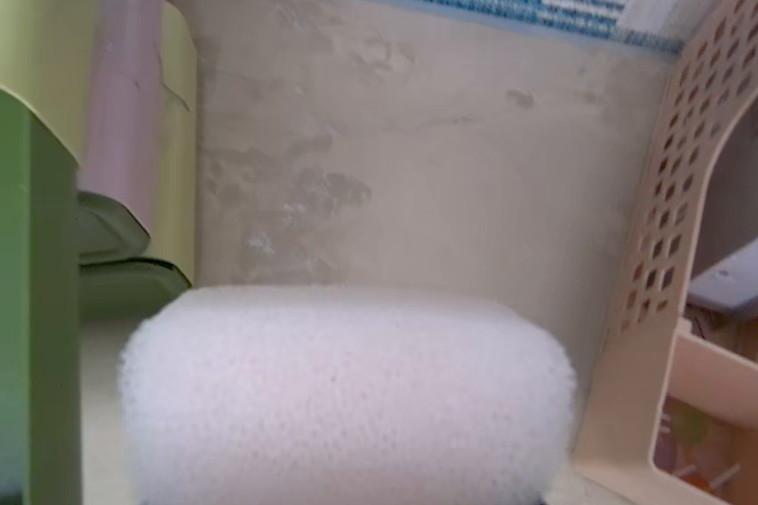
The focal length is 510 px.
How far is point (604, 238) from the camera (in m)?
0.37
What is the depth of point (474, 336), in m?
0.09
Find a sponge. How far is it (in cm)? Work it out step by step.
Location: (346, 427)
Opposite edges: (135, 481), (548, 481)
Span in the image = 548 − 135 = 413 px
Real span ≈ 7.1 cm
Distance from the camera = focal length × real span / span in the image = 510 × 7.1 / 413 = 8.8 cm
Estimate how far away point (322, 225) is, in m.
0.37
